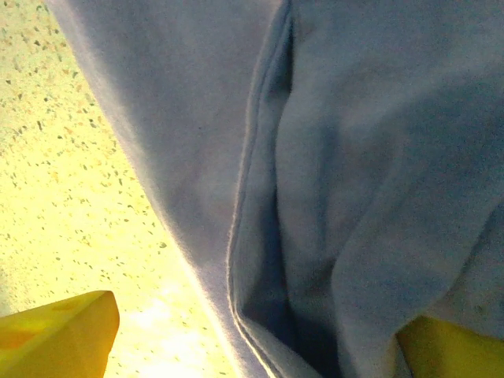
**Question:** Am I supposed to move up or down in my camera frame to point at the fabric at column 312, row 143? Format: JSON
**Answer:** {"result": "up"}

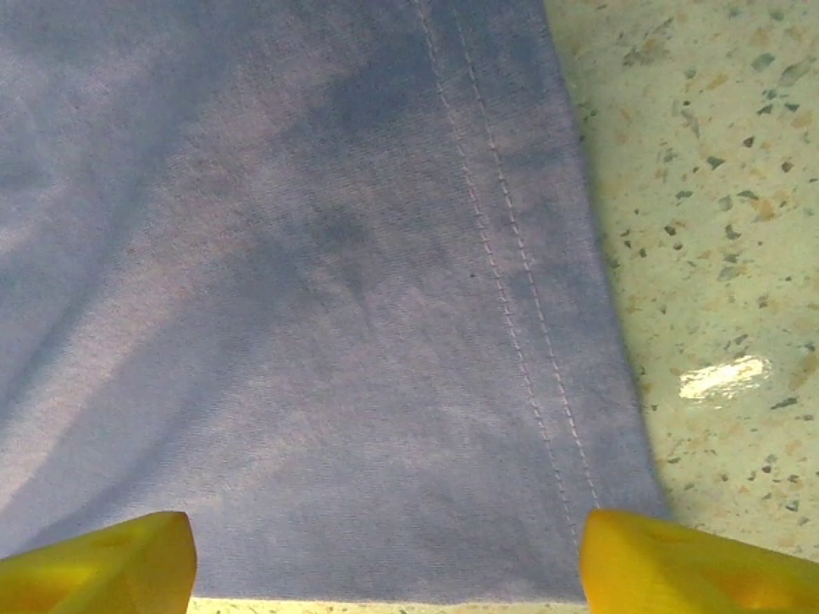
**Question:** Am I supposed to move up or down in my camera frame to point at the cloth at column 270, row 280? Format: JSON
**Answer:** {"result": "up"}

